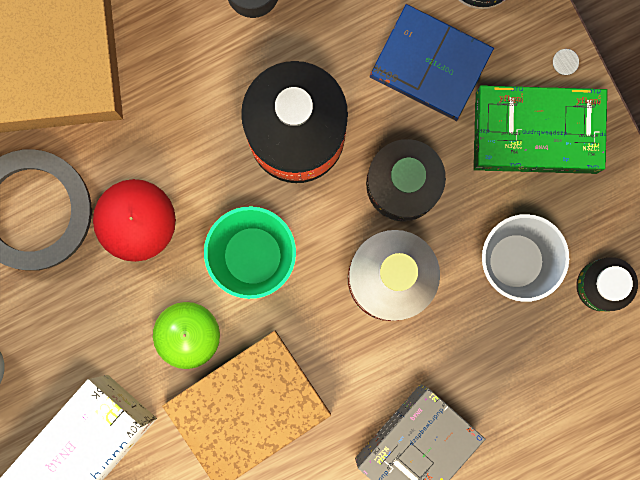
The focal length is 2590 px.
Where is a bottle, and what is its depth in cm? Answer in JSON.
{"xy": [295, 121], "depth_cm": 206.0}
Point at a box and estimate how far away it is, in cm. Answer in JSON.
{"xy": [431, 62], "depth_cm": 234.5}
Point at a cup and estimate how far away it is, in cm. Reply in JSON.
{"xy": [249, 252], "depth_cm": 236.3}
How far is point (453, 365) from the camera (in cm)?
236.4
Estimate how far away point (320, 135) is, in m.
2.11
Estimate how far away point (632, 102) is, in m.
3.17
